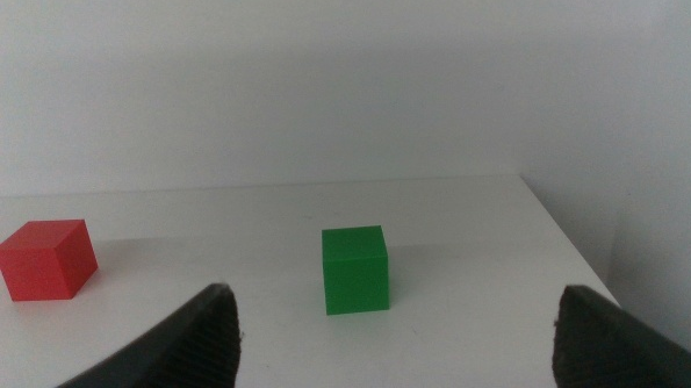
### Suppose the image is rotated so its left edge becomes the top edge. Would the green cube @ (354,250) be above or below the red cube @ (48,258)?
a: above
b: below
b

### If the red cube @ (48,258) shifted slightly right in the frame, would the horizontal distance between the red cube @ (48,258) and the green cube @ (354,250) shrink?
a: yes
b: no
a

